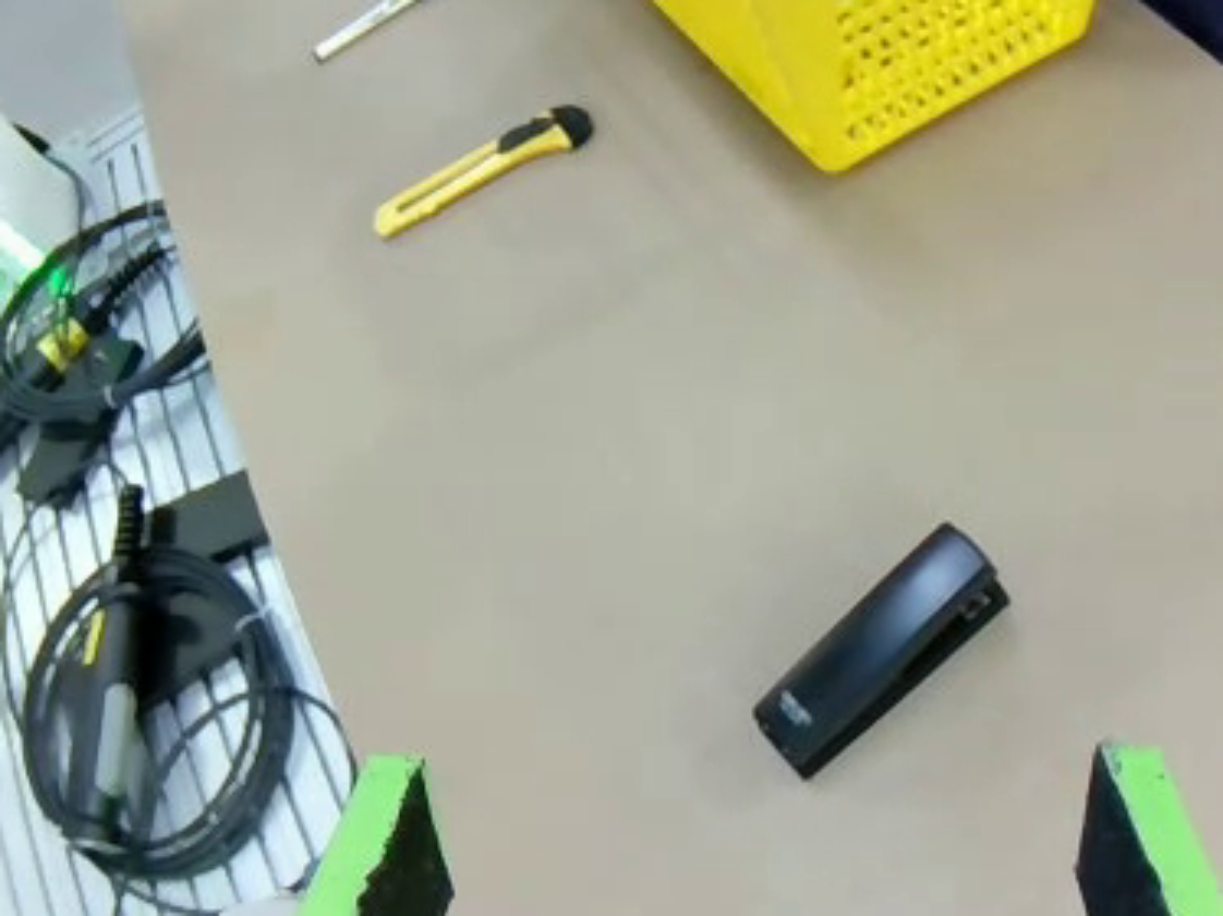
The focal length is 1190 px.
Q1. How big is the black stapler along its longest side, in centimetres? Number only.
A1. 11.2

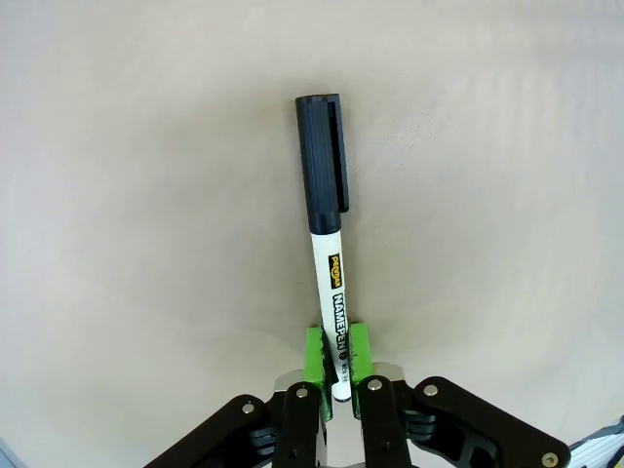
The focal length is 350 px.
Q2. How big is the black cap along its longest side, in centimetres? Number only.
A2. 4.7

